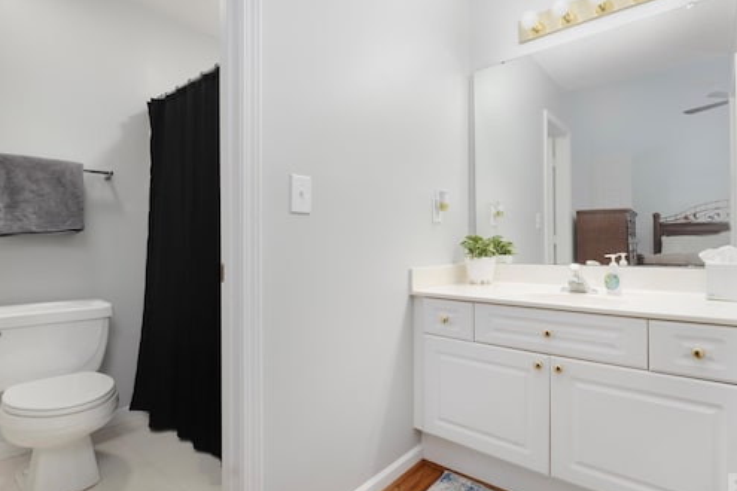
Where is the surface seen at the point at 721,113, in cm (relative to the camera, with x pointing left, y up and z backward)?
(-134, 50, -139)

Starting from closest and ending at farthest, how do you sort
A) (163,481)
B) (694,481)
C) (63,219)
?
(694,481) < (163,481) < (63,219)

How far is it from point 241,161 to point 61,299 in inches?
65.0

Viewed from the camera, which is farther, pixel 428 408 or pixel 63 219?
pixel 63 219

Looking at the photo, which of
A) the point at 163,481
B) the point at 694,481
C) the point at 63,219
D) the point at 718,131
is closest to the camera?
the point at 694,481

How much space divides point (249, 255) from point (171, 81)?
6.13 feet

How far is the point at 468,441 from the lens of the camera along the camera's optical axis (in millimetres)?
1538

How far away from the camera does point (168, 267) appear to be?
2.14 metres

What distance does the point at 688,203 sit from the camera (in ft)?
4.78

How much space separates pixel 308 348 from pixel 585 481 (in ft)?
3.27

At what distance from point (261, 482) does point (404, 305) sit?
0.80m

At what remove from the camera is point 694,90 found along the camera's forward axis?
145 centimetres

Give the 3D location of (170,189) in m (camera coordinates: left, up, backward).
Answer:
(1.01, 0.29, -2.17)

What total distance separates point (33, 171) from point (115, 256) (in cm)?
55

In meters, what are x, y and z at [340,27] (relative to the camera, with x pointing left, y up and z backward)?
(0.09, 0.77, -1.42)

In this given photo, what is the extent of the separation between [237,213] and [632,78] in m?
1.68

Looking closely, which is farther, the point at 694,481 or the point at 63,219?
the point at 63,219

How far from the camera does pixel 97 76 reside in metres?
2.26

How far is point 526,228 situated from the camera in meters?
1.92

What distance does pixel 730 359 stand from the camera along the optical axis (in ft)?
3.24

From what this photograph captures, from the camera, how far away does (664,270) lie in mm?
1519

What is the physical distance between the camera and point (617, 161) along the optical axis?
64.9 inches

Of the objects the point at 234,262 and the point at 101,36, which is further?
the point at 101,36
